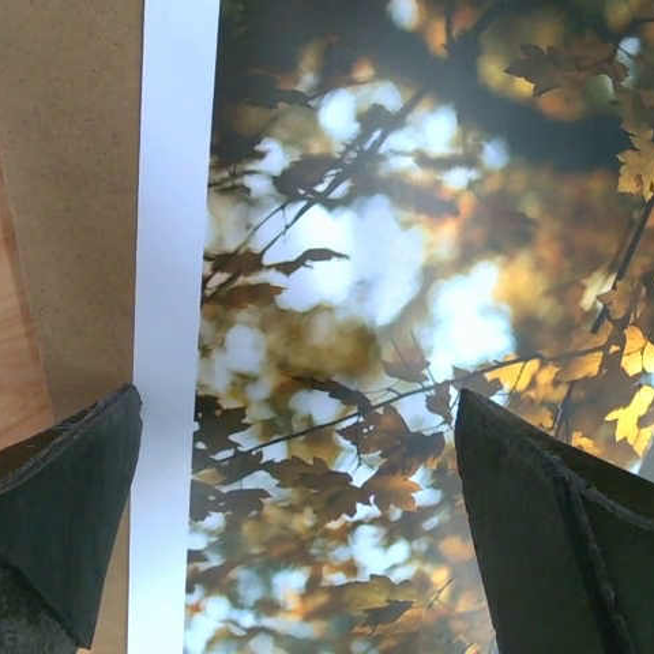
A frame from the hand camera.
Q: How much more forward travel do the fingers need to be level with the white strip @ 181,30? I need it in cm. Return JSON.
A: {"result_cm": 5.3}
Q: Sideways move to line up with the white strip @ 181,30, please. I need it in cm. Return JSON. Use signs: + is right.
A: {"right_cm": -2.5}
